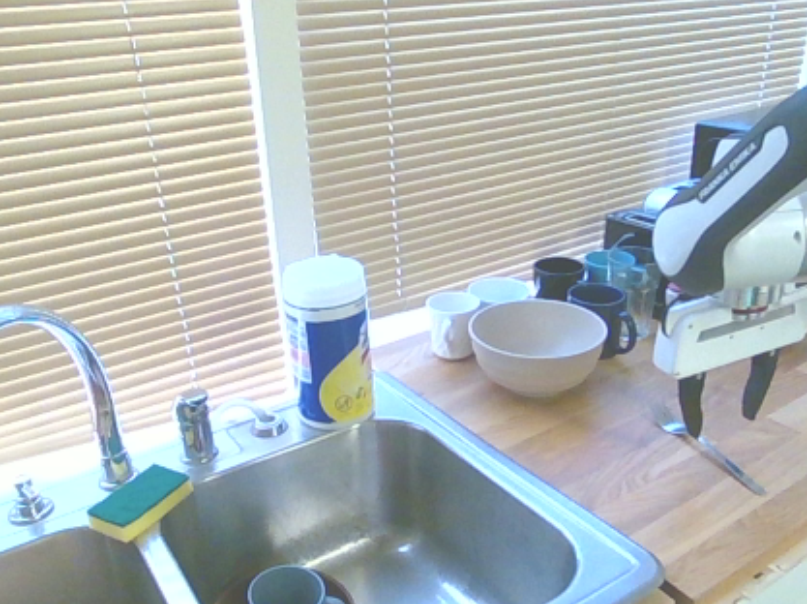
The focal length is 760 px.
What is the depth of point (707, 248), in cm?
65.9
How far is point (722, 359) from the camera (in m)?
0.840
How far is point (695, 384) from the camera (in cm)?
85.0
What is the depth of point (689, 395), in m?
0.862
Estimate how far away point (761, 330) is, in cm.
84.6
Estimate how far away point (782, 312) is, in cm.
85.2
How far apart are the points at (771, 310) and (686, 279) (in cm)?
21.9
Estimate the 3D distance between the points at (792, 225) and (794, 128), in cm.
15.5
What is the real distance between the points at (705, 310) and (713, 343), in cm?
4.3
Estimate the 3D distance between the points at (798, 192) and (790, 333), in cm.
35.1
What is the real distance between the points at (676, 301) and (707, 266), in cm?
13.8
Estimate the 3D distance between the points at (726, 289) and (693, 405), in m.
0.207
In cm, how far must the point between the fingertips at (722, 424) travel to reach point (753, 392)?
5.3
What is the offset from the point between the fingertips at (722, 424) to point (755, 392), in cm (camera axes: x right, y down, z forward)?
3.5, -4.0, -0.9
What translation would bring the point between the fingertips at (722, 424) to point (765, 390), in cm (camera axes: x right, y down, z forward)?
4.5, -4.3, -1.2
